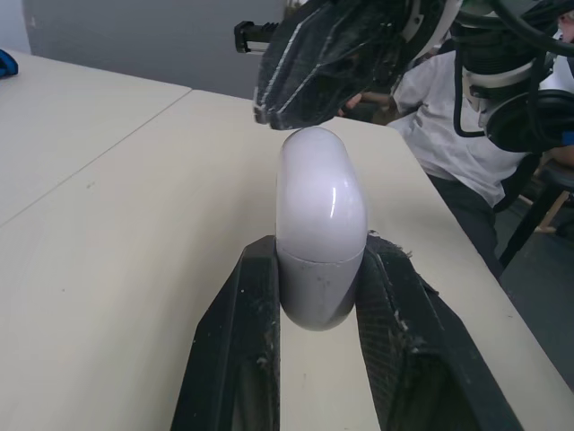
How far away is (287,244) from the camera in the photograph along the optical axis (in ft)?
0.247

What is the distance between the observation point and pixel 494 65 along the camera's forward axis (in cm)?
23.3

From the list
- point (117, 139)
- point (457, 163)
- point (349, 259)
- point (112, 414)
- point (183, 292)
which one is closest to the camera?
point (349, 259)

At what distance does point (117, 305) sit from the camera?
0.208 metres

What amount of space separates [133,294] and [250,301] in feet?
0.590

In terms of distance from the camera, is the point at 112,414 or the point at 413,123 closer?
the point at 112,414

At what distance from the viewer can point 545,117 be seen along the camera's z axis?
0.246 metres

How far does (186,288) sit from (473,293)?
0.230 meters

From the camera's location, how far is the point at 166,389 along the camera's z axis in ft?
0.572

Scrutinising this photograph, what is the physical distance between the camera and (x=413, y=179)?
1.567 ft

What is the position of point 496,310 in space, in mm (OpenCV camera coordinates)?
(167, 76, 280)

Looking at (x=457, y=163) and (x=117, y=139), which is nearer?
(x=117, y=139)

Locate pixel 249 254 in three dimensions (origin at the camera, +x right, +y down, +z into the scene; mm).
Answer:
(-8, 9, 77)

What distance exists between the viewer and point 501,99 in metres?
0.249

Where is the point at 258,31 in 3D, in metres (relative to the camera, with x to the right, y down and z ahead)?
(-0.010, -0.061, 0.117)

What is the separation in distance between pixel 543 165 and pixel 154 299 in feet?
3.681

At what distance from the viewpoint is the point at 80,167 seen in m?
0.331

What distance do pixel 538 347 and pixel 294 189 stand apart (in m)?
0.274

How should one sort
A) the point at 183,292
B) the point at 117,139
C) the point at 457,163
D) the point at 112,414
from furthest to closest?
1. the point at 457,163
2. the point at 117,139
3. the point at 183,292
4. the point at 112,414

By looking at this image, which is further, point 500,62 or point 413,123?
point 413,123

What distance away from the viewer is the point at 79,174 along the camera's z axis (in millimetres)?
320

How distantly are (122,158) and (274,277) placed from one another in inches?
13.43

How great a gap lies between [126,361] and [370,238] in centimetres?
15.9
